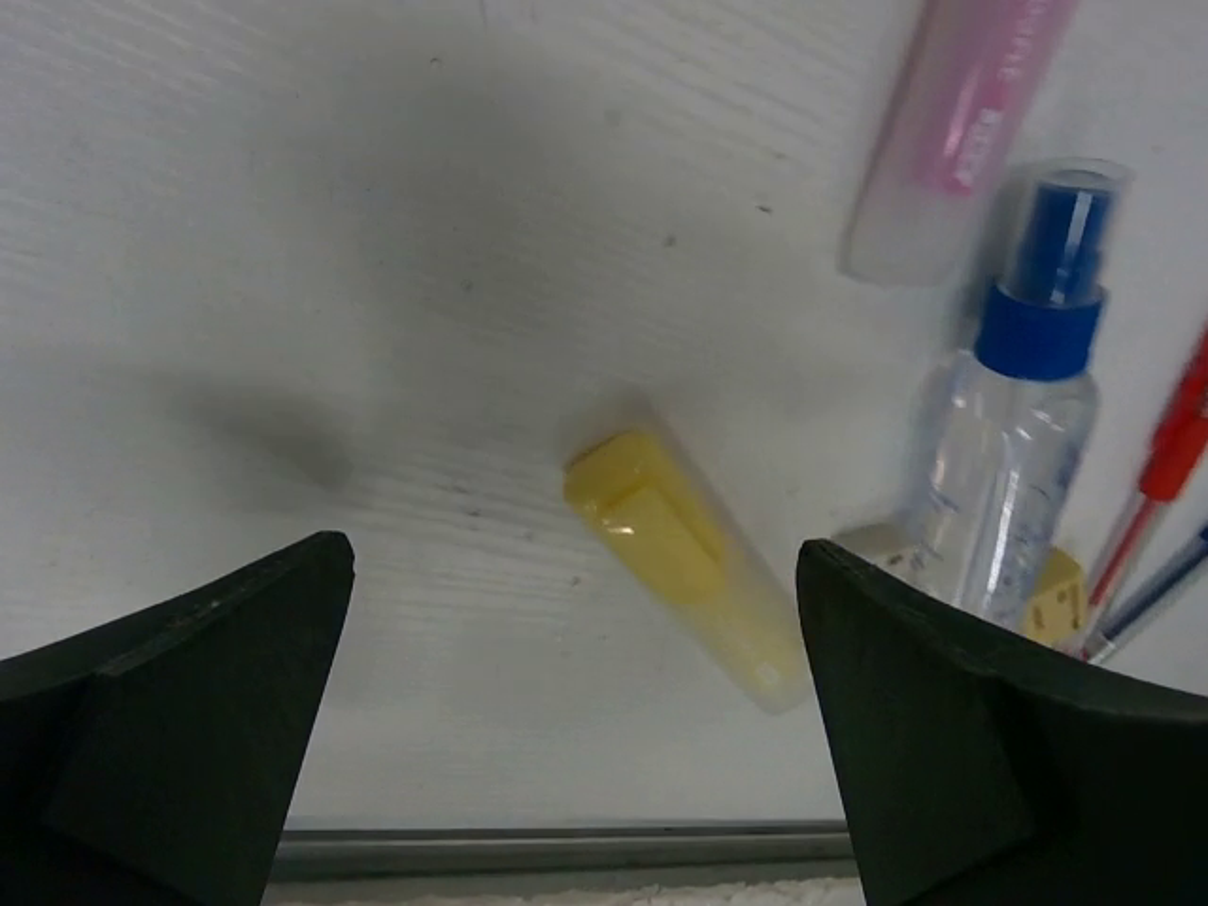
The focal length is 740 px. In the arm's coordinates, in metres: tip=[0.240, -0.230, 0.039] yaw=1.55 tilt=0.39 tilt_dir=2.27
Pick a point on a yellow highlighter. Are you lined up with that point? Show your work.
Yellow highlighter: pixel (627, 486)
Where the gripper would land: (543, 483)
Gap right in the image ≈ 0.016 m
Gap up in the image ≈ 0.006 m
Image right, in the arm's axes = (cos(yaw), sin(yaw)) = (cos(1.55), sin(1.55)) = (0.021, 1.000)
Image up, in the arm's axes = (-sin(yaw), cos(yaw)) = (-1.000, 0.021)
Move = gap right × image right + gap up × image up = 0.016 × (0.021, 1.000) + 0.006 × (-1.000, 0.021) = (-0.006, 0.016) m
Target = tip + move = (0.240, -0.230) + (-0.006, 0.016) = (0.234, -0.214) m
Distance to move = √((-0.006)² + 0.016²) = 0.017 m
Lined up (within 0.02 m)? 0.017 < 0.02, so yes
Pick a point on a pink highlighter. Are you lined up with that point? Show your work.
Pink highlighter: pixel (984, 51)
Where the gripper would land: (543, 483)
Gap right in the image ≈ 0.080 m
Gap up in the image ≈ 0.085 m
Image right, in the arm's axes = (cos(yaw), sin(yaw)) = (cos(1.55), sin(1.55)) = (0.021, 1.000)
Image up, in the arm's axes = (-sin(yaw), cos(yaw)) = (-1.000, 0.021)
Move = gap right × image right + gap up × image up = 0.080 × (0.021, 1.000) + 0.085 × (-1.000, 0.021) = (-0.083, 0.082) m
Target = tip + move = (0.240, -0.230) + (-0.083, 0.082) = (0.157, -0.148) m
Distance to move = √((-0.083)² + 0.082²) = 0.117 m
Lined up (within 0.02 m)? 0.117 ≥ 0.02, so no
